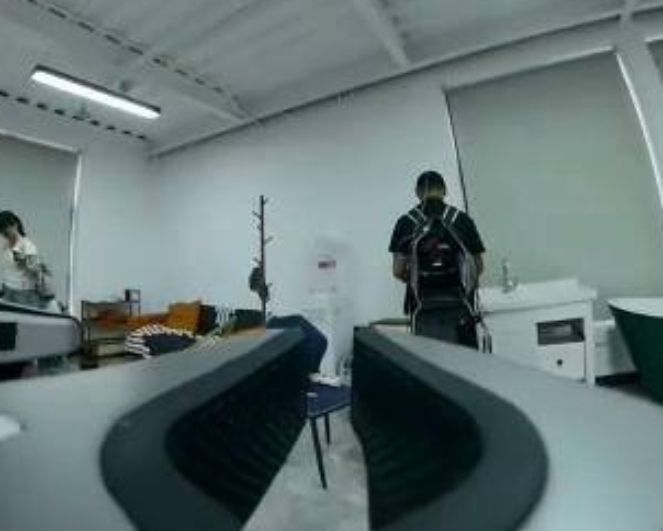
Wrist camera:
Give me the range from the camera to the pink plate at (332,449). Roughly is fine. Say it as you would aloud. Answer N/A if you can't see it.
N/A
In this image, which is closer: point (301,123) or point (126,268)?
Point (301,123).
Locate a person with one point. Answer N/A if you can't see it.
(435,255)
